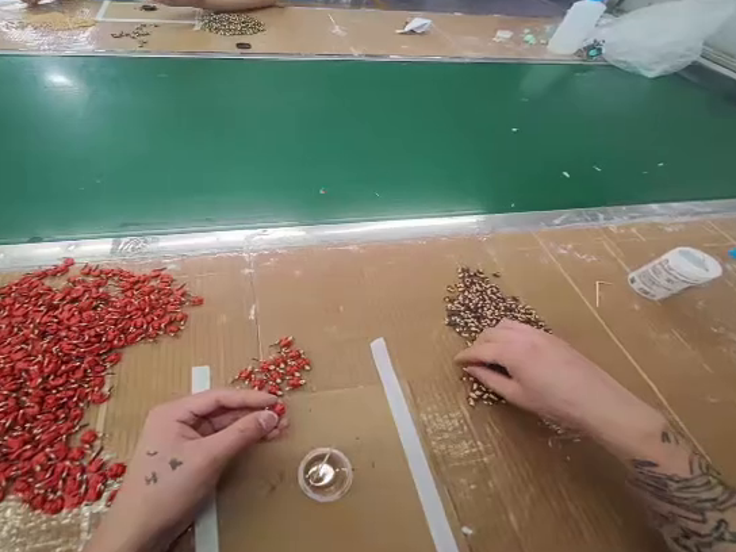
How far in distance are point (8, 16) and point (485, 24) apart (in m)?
1.185

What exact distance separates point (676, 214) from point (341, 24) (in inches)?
36.27

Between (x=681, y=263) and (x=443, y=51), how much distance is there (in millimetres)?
801

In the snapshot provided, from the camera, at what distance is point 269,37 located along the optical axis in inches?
32.51

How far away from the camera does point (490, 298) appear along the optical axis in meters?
0.509

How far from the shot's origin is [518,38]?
3.298 feet

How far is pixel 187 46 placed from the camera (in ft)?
2.483

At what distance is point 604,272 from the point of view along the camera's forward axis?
1.879ft

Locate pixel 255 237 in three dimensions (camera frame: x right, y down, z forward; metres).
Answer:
(-0.137, -0.062, 0.502)

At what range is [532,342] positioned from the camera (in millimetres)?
386

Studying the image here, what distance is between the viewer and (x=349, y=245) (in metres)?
0.519

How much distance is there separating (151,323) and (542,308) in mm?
417

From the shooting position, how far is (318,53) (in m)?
0.826

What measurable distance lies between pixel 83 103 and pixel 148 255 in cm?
87.8

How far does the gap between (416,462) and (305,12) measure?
49.92 inches

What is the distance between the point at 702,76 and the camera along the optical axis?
1046 millimetres

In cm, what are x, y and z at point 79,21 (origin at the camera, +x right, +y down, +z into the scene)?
(-64.9, -74.5, 75.3)

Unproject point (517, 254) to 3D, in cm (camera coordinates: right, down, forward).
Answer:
(18.7, -4.0, 56.1)
